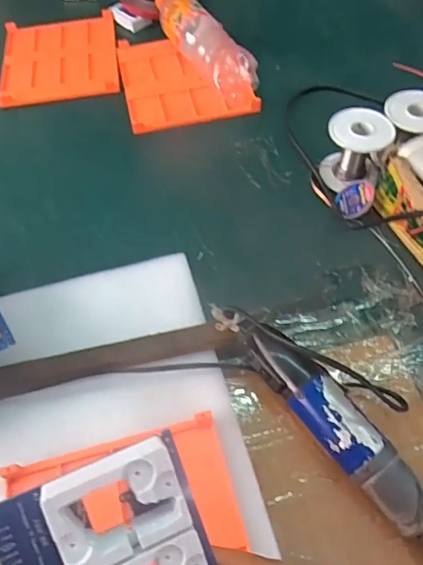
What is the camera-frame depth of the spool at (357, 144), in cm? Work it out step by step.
Edge pixels: (339, 110), (339, 192)
Real span across the view ≈ 8.9 cm
Span in the image = 192 − 110 = 82 px
Focal length ≈ 480 px
Distance = focal length × real span / span in the image = 480 × 8.9 / 82 = 52.1 cm
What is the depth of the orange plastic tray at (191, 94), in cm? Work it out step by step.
Edge pixels: (125, 98), (260, 98)
Real span across the view ≈ 18.6 cm
Span in the image = 260 − 125 = 135 px
Distance = focal length × real span / span in the image = 480 × 18.6 / 135 = 66.1 cm
